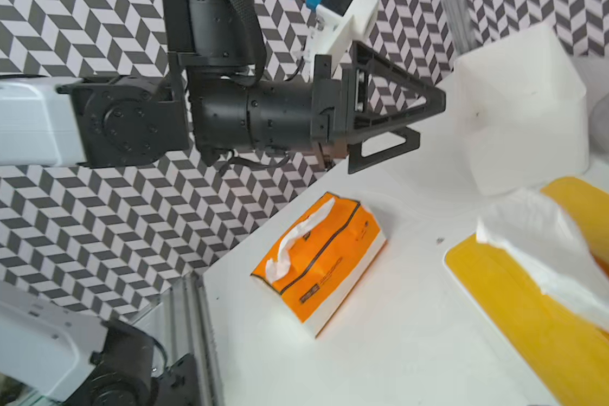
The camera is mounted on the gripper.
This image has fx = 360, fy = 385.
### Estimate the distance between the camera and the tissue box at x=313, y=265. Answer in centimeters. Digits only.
42.7

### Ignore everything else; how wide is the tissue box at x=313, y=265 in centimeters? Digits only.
10.3

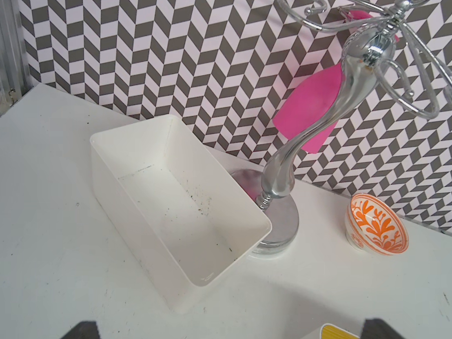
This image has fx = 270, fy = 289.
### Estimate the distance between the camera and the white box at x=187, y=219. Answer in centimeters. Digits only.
42.1

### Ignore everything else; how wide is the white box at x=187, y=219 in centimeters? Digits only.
15.6

